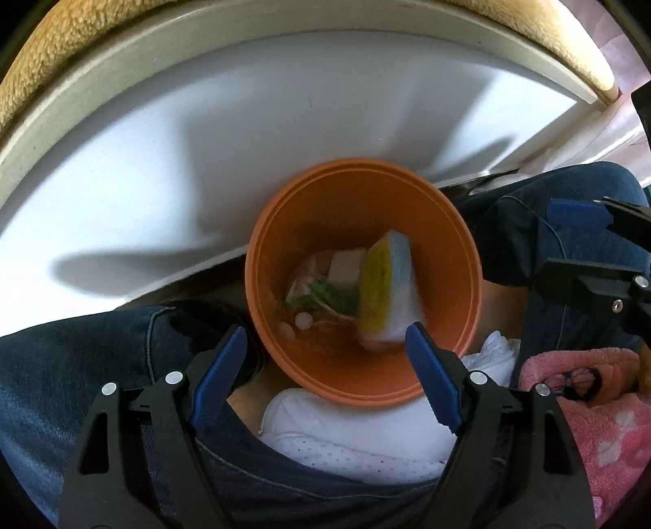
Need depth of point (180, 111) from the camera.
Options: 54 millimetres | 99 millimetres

99 millimetres

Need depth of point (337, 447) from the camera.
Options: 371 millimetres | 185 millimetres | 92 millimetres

185 millimetres

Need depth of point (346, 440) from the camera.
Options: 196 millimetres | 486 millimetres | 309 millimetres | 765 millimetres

196 millimetres

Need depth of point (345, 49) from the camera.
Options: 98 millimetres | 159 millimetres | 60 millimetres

98 millimetres

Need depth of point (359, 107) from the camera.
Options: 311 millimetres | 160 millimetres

160 millimetres

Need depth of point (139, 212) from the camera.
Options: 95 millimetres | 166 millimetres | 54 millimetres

166 millimetres

